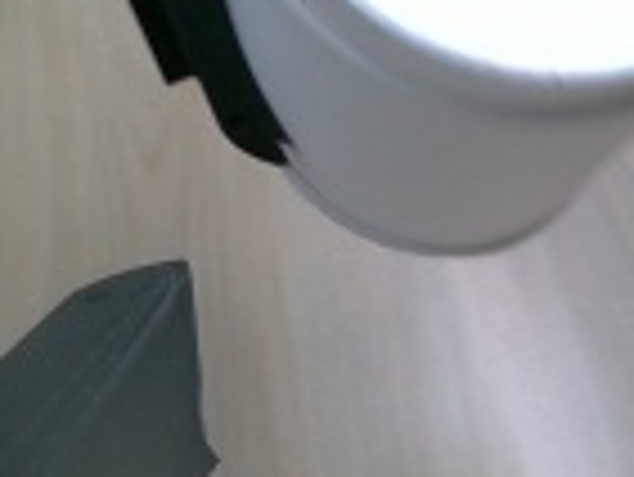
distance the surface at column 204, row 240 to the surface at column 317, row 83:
182 millimeters
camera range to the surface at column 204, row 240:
317 millimeters
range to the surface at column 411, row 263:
301 millimeters
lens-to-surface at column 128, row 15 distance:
400 millimeters
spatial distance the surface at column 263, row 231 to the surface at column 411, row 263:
49 millimeters
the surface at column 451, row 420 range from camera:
264 millimeters
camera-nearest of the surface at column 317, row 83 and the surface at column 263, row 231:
the surface at column 317, row 83
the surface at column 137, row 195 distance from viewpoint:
334 millimeters
